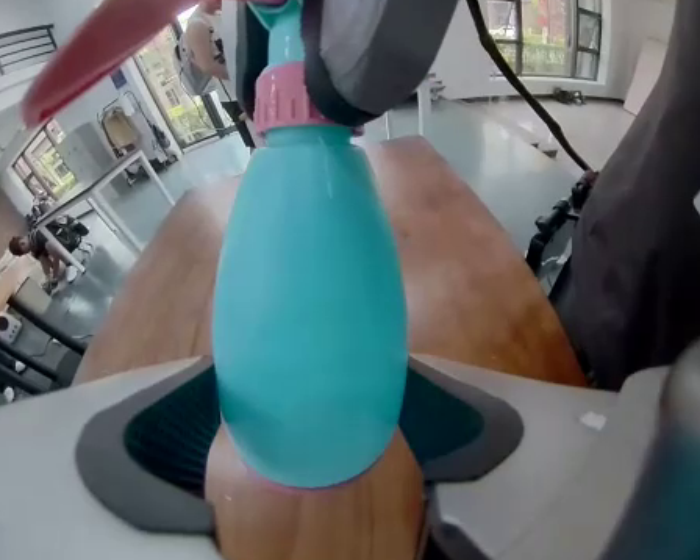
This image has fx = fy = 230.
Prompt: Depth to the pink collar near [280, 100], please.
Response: Around 5.9 centimeters

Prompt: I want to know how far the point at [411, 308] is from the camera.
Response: Around 22.8 centimeters

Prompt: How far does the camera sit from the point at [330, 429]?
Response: Around 8.2 centimeters

